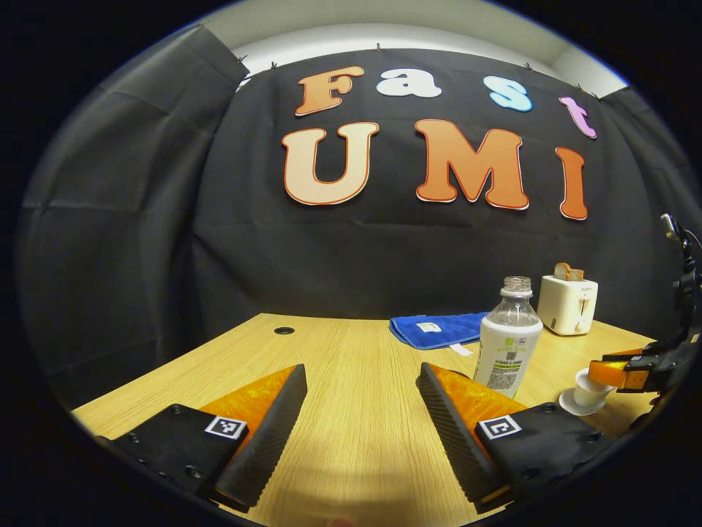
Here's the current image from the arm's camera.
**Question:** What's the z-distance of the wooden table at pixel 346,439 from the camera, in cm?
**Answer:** 20.1

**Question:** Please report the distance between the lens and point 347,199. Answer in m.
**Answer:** 0.690

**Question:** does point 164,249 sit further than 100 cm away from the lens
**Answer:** No

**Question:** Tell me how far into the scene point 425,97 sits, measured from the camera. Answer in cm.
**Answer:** 60.2

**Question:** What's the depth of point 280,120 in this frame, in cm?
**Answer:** 71.3

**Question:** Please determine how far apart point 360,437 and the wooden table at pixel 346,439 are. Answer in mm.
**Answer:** 17

